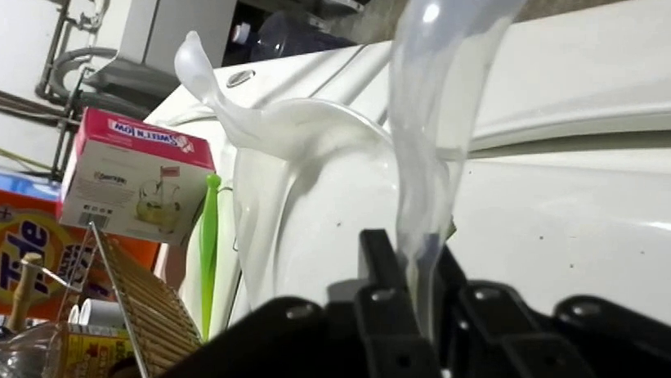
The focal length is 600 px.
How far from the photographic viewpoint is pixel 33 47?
201.2cm

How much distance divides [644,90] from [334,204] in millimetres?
221

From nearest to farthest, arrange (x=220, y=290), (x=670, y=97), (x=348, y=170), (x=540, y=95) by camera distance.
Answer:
(x=670, y=97) < (x=540, y=95) < (x=348, y=170) < (x=220, y=290)

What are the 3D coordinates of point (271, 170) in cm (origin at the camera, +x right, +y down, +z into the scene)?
(-5.5, -1.6, 51.3)

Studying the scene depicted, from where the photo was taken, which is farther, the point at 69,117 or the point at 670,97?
the point at 69,117

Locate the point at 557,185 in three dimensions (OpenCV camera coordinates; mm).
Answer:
(107, -2, 298)

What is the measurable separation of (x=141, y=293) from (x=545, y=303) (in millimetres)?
392

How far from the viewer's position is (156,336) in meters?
0.48

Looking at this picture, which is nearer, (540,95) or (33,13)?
(540,95)

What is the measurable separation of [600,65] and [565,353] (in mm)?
288

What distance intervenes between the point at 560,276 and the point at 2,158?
2123 mm

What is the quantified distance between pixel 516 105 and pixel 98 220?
479mm

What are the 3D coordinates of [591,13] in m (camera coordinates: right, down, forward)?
(0.162, -0.112, 0.396)

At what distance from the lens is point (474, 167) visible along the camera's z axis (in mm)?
349

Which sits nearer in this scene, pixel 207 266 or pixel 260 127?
pixel 260 127

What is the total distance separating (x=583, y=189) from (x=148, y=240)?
1.958 ft

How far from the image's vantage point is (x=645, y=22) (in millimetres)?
352

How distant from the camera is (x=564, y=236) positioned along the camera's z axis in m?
0.28

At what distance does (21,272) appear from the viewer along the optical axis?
705 mm

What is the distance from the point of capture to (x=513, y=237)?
30.9 centimetres

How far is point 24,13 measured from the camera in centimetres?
199.6

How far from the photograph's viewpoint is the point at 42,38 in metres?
2.02

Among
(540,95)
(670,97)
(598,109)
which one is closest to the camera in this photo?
(670,97)
